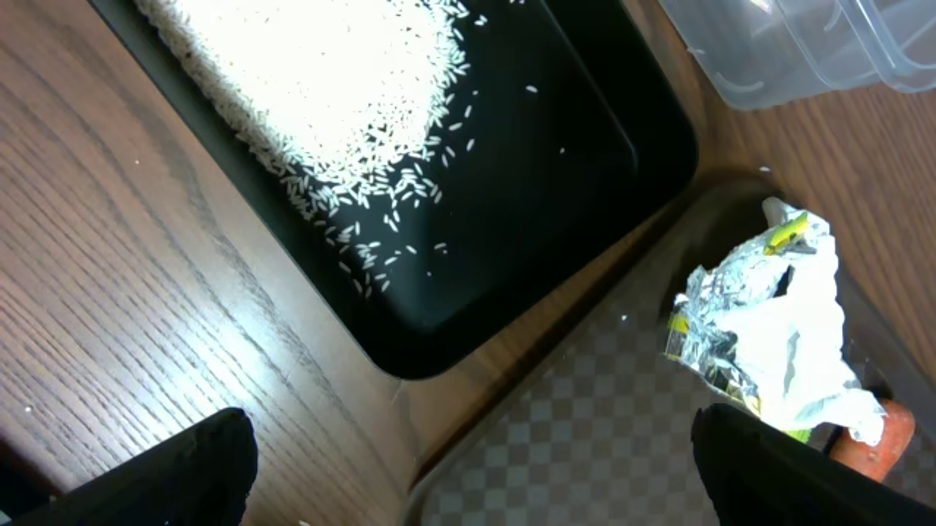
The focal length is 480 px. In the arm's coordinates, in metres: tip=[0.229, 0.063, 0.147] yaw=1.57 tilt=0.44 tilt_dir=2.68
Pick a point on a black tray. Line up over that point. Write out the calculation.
Black tray: at (537, 206)
Where the gripper would land: (409, 308)
Offset right in the picture ≈ 0.068 m
Offset up in the picture ≈ 0.054 m
Picture right, in the arm's axes = (cos(yaw), sin(yaw)) = (cos(1.57), sin(1.57)) = (0.001, 1.000)
Picture up, in the arm's axes = (-sin(yaw), cos(yaw)) = (-1.000, 0.001)
Move = offset right × picture right + offset up × picture up = 0.068 × (0.001, 1.000) + 0.054 × (-1.000, 0.001) = (-0.054, 0.068) m
Target = tip + move = (0.229, 0.063) + (-0.054, 0.068) = (0.175, 0.131) m
Length of the move = √((-0.054)² + 0.068²) = 0.087 m
Lined up already (within 0.02 m)? 0.087 ≥ 0.02, so no
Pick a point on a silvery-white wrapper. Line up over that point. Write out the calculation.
Silvery-white wrapper: at (758, 338)
Where the gripper would land: (409, 308)
Offset right in the picture ≈ 0.182 m
Offset up in the picture ≈ -0.015 m
Picture right, in the arm's axes = (cos(yaw), sin(yaw)) = (cos(1.57), sin(1.57)) = (0.001, 1.000)
Picture up, in the arm's axes = (-sin(yaw), cos(yaw)) = (-1.000, 0.001)
Move = offset right × picture right + offset up × picture up = 0.182 × (0.001, 1.000) + (-0.015) × (-1.000, 0.001) = (0.015, 0.182) m
Target = tip + move = (0.229, 0.063) + (0.015, 0.182) = (0.244, 0.245) m
Length of the move = √(0.015² + 0.182²) = 0.183 m
Lined up already (within 0.02 m)? 0.183 ≥ 0.02, so no
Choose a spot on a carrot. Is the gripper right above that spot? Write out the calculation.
Carrot: at (872, 460)
Where the gripper would land: (409, 308)
Offset right in the picture ≈ 0.267 m
Offset up in the picture ≈ -0.092 m
Picture right, in the arm's axes = (cos(yaw), sin(yaw)) = (cos(1.57), sin(1.57)) = (0.001, 1.000)
Picture up, in the arm's axes = (-sin(yaw), cos(yaw)) = (-1.000, 0.001)
Move = offset right × picture right + offset up × picture up = 0.267 × (0.001, 1.000) + (-0.092) × (-1.000, 0.001) = (0.092, 0.267) m
Target = tip + move = (0.229, 0.063) + (0.092, 0.267) = (0.321, 0.330) m
Length of the move = √(0.092² + 0.267²) = 0.282 m
Lined up (within 0.02 m)? 0.282 ≥ 0.02, so no
